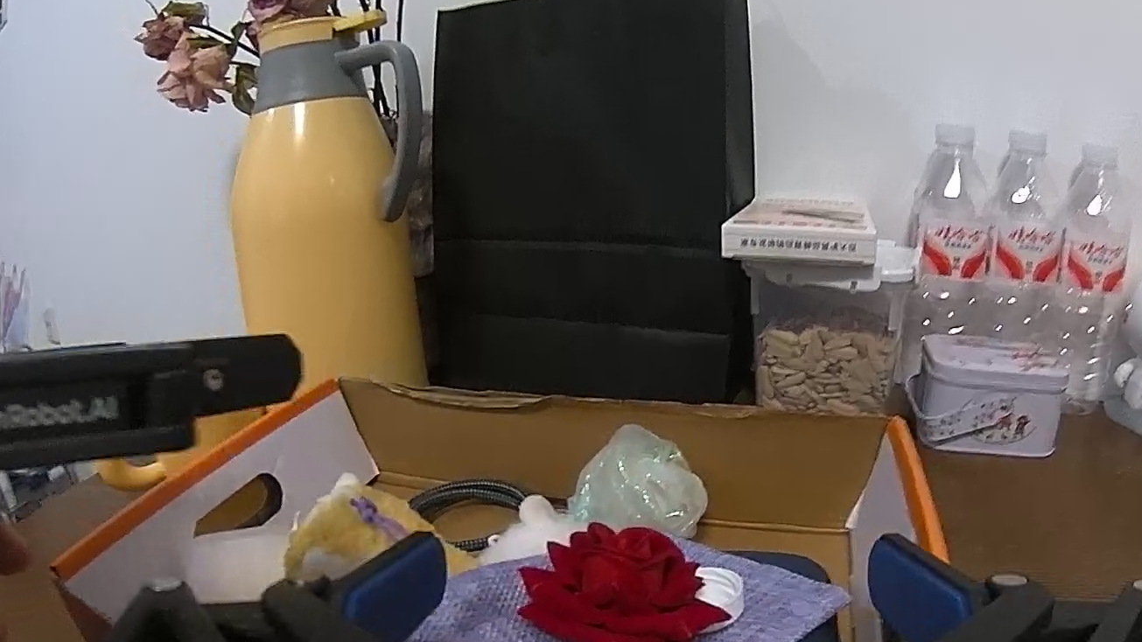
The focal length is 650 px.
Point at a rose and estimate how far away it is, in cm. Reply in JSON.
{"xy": [616, 596], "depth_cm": 17.3}
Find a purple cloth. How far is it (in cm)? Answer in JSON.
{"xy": [475, 639], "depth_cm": 16.0}
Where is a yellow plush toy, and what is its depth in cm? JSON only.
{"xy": [353, 520], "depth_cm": 19.4}
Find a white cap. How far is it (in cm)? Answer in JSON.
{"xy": [947, 134], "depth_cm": 44.2}
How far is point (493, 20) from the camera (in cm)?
44.9
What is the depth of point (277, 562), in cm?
23.4
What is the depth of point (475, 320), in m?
0.530
